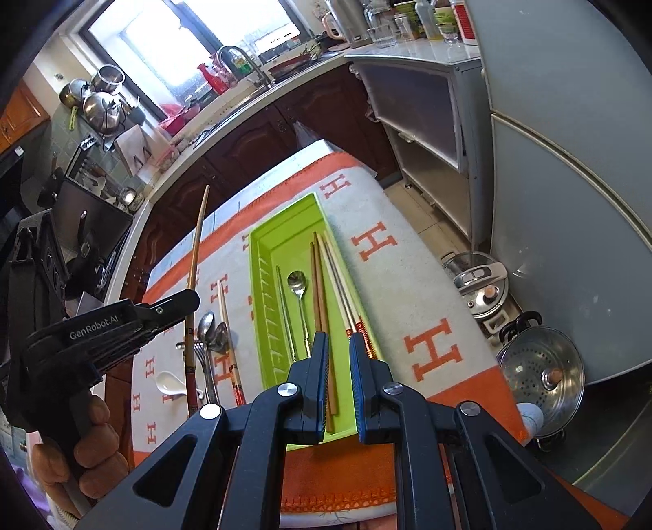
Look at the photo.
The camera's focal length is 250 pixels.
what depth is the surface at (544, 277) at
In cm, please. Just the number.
46.5
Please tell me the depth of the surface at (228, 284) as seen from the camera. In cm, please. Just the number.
39.9
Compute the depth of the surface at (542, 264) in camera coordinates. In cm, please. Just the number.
45.4
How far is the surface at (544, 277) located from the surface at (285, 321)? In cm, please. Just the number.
60.8
